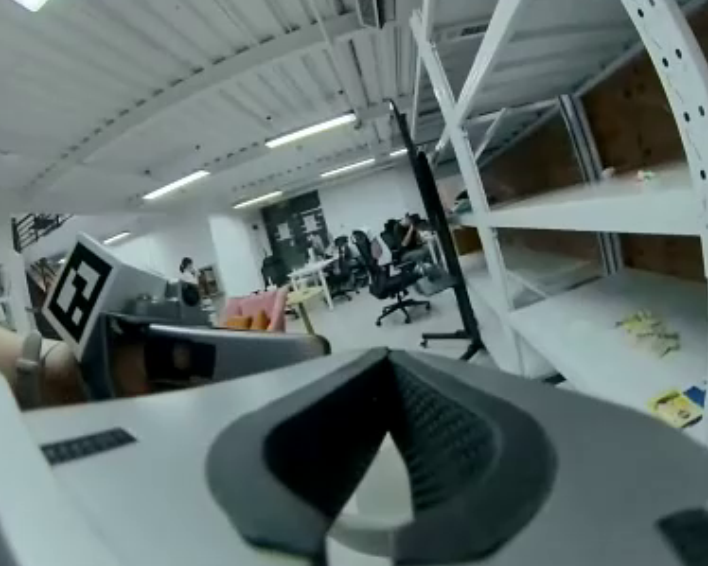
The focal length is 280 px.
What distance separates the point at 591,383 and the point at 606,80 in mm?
1130

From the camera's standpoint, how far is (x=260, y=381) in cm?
9.3

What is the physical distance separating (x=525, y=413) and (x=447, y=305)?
3310 millimetres

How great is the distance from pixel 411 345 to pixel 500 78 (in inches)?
89.06

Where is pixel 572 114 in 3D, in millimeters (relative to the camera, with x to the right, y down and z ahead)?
(981, -722, 903)

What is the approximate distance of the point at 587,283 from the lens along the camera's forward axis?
3.343 feet

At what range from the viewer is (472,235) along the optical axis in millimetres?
2706

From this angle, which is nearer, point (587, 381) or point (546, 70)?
point (587, 381)

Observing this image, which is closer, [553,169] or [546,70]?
[546,70]

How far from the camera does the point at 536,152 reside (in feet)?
4.838

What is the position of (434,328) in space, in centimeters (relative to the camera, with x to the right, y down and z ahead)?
(77.2, 46.3, 277.0)

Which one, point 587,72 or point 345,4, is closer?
point 587,72

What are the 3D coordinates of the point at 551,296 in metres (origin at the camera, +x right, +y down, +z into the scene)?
(0.824, 0.091, 1.053)

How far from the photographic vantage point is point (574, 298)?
0.940 metres

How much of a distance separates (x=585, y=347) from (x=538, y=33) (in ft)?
2.741

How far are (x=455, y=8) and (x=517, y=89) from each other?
1.451 ft

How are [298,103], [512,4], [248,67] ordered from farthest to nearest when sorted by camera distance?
[298,103]
[248,67]
[512,4]

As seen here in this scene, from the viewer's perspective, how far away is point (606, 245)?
1001 mm

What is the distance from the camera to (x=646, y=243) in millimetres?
817

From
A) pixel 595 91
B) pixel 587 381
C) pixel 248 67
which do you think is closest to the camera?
pixel 587 381

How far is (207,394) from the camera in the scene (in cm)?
8.0

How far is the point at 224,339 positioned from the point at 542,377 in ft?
4.843

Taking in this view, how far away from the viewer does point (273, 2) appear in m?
1.453
